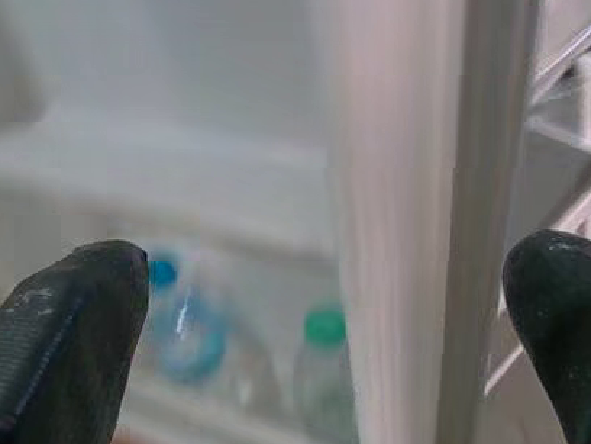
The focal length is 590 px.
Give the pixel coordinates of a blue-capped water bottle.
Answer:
(186, 327)

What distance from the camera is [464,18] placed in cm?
25.9

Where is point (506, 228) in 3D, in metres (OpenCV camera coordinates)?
(0.112, 0.004, 0.313)

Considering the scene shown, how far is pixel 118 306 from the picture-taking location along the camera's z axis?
0.085 m

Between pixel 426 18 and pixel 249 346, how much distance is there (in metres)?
0.317

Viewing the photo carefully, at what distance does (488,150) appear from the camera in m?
0.291

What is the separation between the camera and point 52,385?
0.206ft

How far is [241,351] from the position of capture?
49.4 centimetres

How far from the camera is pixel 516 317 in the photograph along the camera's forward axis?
100 mm

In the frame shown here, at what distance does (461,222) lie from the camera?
322 mm

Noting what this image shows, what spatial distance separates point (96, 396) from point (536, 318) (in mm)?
66

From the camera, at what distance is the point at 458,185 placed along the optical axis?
1.022 feet

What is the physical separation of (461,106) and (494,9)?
4.8 centimetres

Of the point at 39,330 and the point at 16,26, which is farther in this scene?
the point at 16,26

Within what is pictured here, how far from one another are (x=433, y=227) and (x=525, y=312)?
228 mm

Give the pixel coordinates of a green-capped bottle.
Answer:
[322, 367]

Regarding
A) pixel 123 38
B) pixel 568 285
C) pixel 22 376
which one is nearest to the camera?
pixel 22 376

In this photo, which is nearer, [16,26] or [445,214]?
[445,214]

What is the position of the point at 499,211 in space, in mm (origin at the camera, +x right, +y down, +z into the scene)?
(105, -5, 306)
